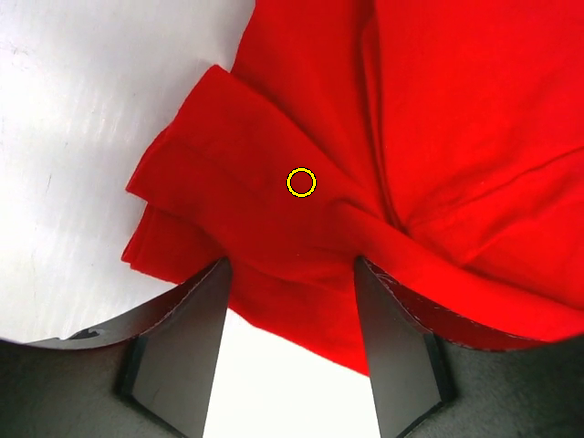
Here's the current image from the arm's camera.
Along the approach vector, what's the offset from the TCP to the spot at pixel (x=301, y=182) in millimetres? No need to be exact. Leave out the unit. 20
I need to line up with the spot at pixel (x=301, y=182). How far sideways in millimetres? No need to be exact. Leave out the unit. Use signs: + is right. +5
